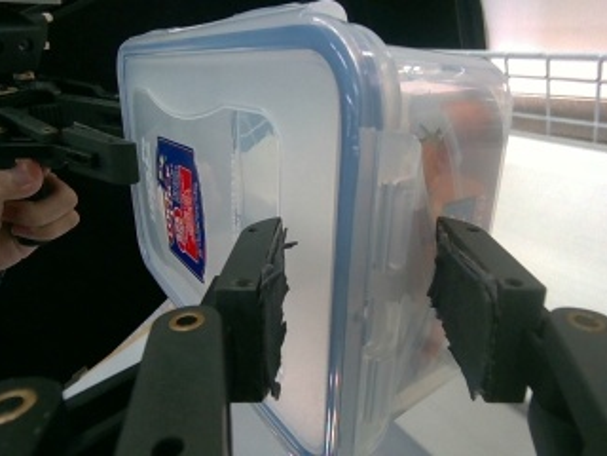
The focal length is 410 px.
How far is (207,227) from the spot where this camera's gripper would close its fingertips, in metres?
0.100

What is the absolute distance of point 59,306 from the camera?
1183 mm

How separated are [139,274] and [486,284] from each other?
53.35 inches

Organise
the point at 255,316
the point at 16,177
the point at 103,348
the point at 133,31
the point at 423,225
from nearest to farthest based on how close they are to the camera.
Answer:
1. the point at 255,316
2. the point at 423,225
3. the point at 16,177
4. the point at 133,31
5. the point at 103,348

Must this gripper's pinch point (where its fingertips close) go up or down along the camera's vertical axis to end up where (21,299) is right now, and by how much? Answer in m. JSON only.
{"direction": "down", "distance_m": 0.182}

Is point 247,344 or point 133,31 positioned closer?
point 247,344

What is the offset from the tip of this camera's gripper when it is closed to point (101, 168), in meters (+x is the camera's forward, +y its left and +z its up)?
(0.114, 0.122, 0.038)

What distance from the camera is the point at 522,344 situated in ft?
0.227

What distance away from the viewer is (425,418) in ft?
1.077

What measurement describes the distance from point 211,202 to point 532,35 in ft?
5.564

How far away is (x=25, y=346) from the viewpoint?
115.3cm

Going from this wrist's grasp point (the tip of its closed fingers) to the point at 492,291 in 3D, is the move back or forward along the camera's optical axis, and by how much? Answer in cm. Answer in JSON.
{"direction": "back", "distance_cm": 4.2}

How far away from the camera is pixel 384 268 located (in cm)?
9.3

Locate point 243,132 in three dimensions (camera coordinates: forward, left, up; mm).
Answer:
(137, 19, 32)

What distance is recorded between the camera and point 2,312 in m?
1.097

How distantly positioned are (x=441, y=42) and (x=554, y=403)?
1478mm

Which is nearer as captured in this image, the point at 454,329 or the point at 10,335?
the point at 454,329

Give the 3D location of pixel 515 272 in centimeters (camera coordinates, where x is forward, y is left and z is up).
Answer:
(7.3, -3.8, -0.8)

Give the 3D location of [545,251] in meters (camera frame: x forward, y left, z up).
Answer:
(0.419, -0.254, -0.025)

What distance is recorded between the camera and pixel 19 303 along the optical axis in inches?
43.98

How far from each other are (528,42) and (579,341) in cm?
178.0

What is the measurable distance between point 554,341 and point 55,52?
1217 millimetres

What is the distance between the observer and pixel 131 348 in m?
0.552

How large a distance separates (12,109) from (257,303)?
0.819 ft

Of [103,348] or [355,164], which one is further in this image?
[103,348]

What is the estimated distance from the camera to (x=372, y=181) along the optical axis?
0.086 m

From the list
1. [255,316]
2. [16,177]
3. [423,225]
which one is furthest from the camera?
[16,177]
